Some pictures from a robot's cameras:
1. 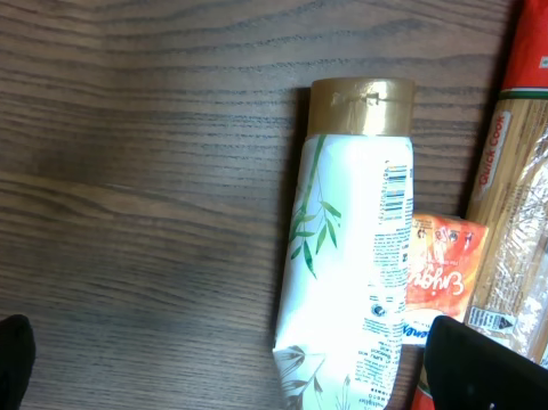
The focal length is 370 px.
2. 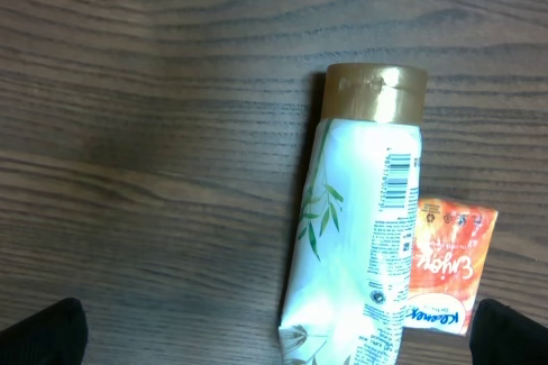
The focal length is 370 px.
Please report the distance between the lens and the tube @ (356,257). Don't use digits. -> One hundred seventy-nine millimetres.
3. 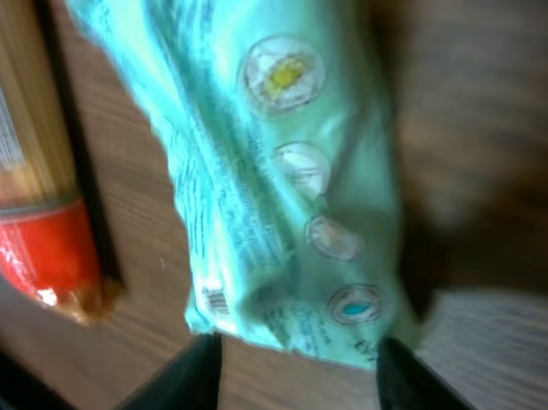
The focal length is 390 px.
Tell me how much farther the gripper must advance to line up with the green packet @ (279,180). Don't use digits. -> Five millimetres.
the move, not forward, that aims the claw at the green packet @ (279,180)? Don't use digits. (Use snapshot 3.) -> Left by four millimetres, up by forty-four millimetres.
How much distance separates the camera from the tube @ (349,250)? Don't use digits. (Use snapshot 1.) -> One hundred seventy-five millimetres.
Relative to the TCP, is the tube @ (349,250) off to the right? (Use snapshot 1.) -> Yes.
